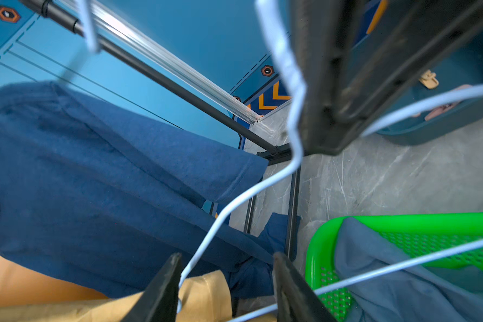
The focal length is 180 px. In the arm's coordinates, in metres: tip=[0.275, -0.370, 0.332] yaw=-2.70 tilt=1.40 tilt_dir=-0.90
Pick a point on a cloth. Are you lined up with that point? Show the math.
Cloth: at (409, 296)
Spot straight below the gripper: (419, 315)
Error right in the image ≈ 0.002 m
Error up in the image ≈ 0.014 m
Image right, in the arm's axes = (cos(yaw), sin(yaw)) = (cos(-2.70), sin(-2.70)) = (-0.904, -0.427)
Image up, in the arm's axes = (-sin(yaw), cos(yaw)) = (0.427, -0.904)
Move = error right × image right + error up × image up = 0.002 × (-0.904, -0.427) + 0.014 × (0.427, -0.904) = (0.004, -0.014) m
Target = tip + move = (0.275, -0.370) + (0.004, -0.014) = (0.279, -0.384) m
Distance to move = √(0.004² + (-0.014)²) = 0.015 m
Lined up (within 0.02 m)? 0.015 < 0.02, so yes
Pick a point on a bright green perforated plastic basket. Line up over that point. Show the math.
Bright green perforated plastic basket: at (423, 234)
Spot straight below the gripper: (419, 315)
Error right in the image ≈ 0.051 m
Error up in the image ≈ 0.057 m
Image right, in the arm's axes = (cos(yaw), sin(yaw)) = (cos(-2.70), sin(-2.70)) = (-0.904, -0.427)
Image up, in the arm's axes = (-sin(yaw), cos(yaw)) = (0.427, -0.904)
Move = error right × image right + error up × image up = 0.051 × (-0.904, -0.427) + 0.057 × (0.427, -0.904) = (-0.022, -0.073) m
Target = tip + move = (0.275, -0.370) + (-0.022, -0.073) = (0.253, -0.443) m
Distance to move = √((-0.022)² + (-0.073)²) = 0.076 m
Already lined up (within 0.02 m)? 0.076 ≥ 0.02, so no
